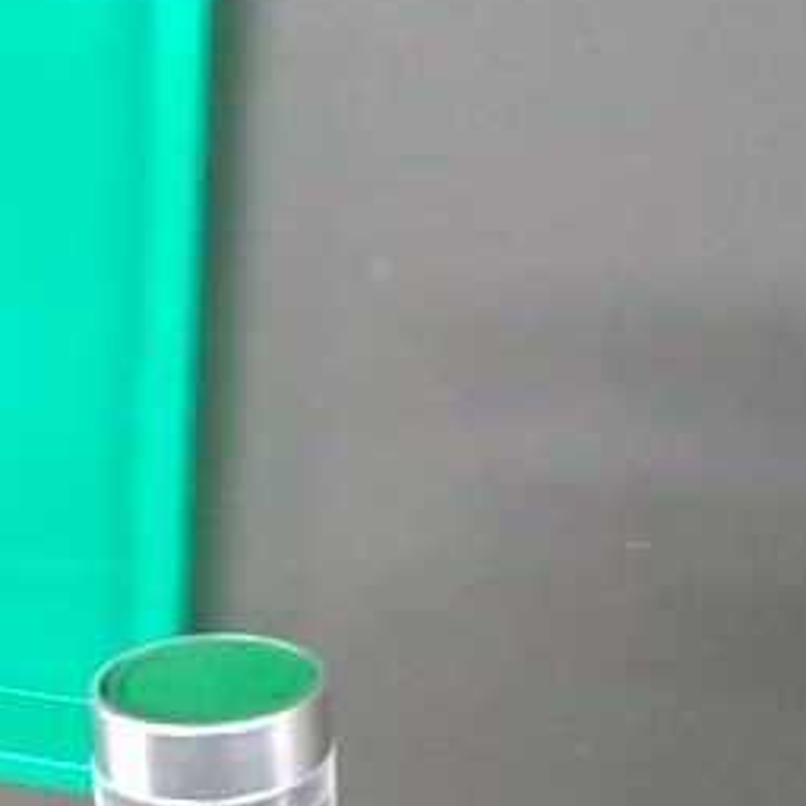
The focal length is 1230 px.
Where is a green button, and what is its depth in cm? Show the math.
Location: (216, 677)
Opposite edges: (102, 679), (317, 679)
Apparent span = 317 - 102 = 215 px
True span ≈ 2.5 cm
Depth = focal length · true span / apparent span = 1230 · 2.5 / 215 = 14.3 cm
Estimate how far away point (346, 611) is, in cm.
46.2
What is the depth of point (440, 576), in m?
0.450
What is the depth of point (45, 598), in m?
0.478
